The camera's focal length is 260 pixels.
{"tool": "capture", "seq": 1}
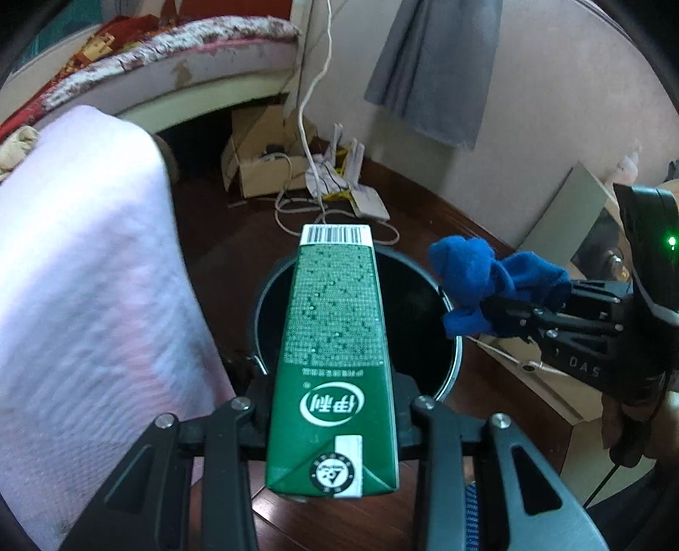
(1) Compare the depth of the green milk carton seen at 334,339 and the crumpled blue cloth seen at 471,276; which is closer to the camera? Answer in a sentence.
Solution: It looks like the green milk carton is nearer.
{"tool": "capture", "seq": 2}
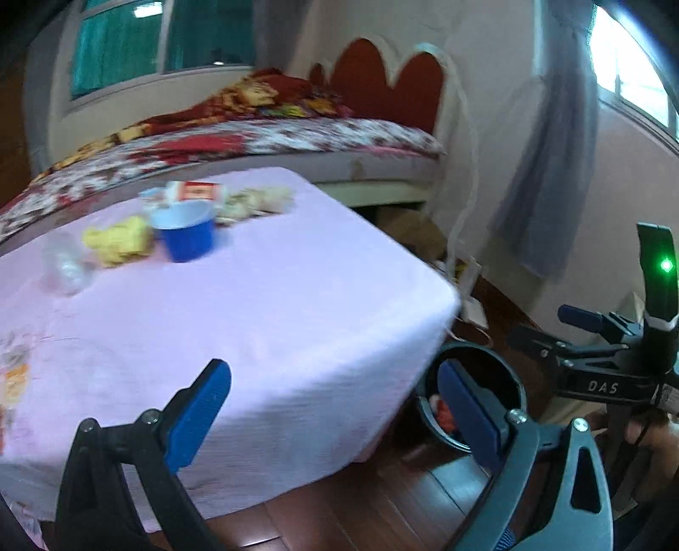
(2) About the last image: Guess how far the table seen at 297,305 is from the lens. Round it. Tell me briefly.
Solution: About 9 inches.
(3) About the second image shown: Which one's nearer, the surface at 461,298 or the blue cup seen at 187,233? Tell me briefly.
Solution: The blue cup seen at 187,233.
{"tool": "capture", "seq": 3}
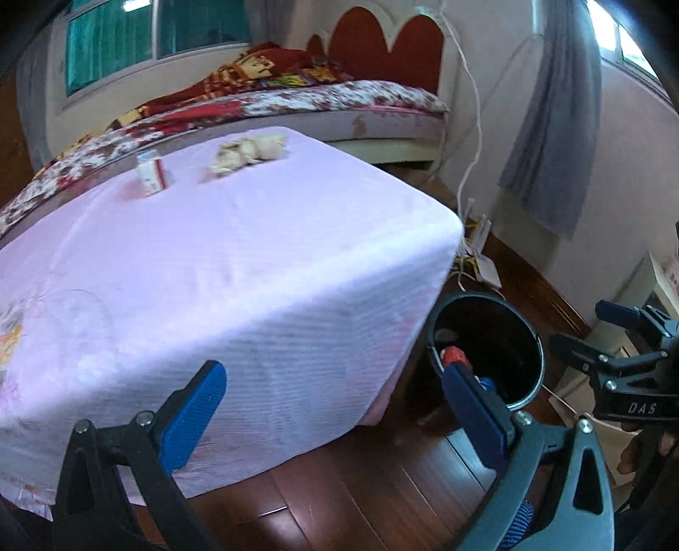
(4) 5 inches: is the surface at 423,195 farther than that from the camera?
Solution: Yep
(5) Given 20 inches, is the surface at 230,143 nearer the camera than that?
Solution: Yep
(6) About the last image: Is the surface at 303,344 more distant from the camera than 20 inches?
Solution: Nope
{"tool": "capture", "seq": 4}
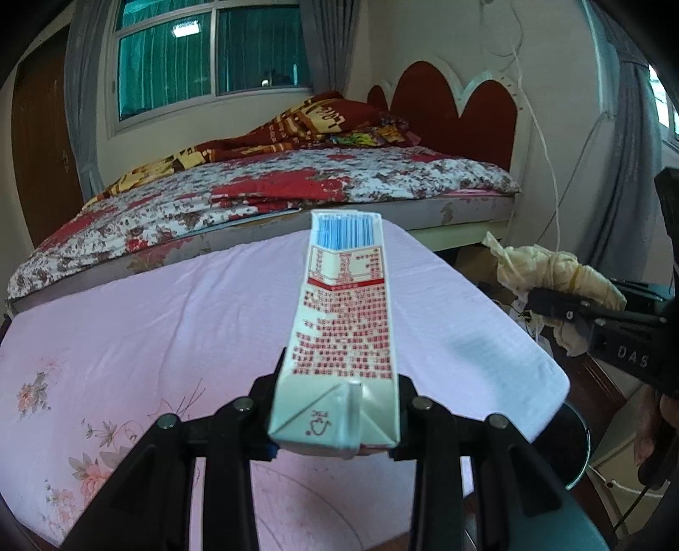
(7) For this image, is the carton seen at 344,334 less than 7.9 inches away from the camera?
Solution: Yep
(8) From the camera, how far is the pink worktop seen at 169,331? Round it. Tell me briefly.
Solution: Somewhere near 13 inches.
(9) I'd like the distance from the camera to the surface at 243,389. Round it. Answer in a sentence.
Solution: It's about 10 inches away.
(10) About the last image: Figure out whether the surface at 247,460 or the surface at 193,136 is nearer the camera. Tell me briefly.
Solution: Closer: the surface at 247,460
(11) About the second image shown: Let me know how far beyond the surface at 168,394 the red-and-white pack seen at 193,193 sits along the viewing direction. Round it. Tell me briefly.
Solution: About 6 inches.
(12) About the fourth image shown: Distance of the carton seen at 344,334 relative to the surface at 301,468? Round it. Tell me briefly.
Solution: 7 inches
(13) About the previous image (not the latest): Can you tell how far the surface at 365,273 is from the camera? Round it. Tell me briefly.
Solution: About 8 inches from the camera.
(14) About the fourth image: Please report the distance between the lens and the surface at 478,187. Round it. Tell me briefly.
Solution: Looks like 30 inches.
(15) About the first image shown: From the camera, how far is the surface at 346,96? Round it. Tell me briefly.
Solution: Approximately 28 inches.
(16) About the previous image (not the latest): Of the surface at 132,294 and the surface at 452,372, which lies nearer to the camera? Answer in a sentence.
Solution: That would be the surface at 452,372.
